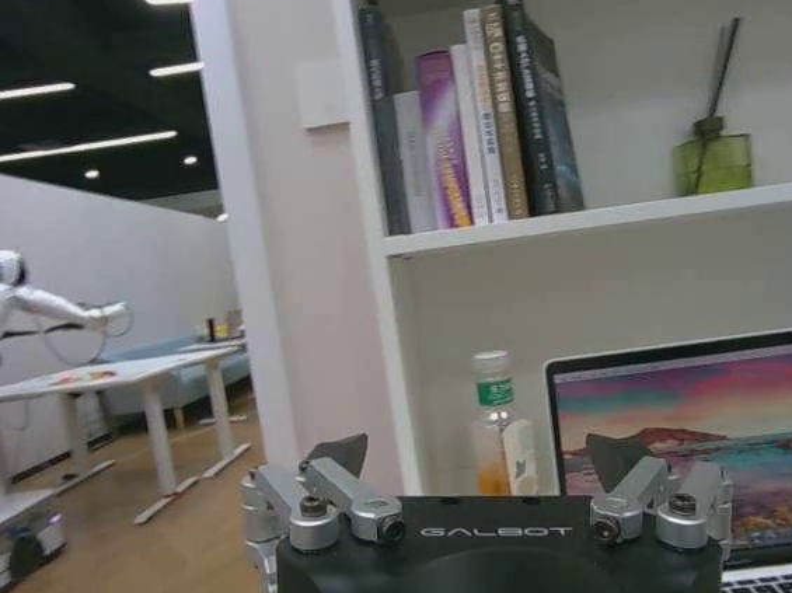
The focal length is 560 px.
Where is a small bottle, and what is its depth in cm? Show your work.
Pixel: (711, 160)
Edges: (675, 158), (750, 150)
Span in the image = √((750 - 675)² + (158 - 150)²) = 75 px
True span ≈ 9.7 cm
Depth = focal length · true span / span in the image = 560 · 9.7 / 75 = 72.4 cm
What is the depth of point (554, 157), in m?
0.628
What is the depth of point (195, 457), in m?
3.865
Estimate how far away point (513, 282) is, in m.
0.812
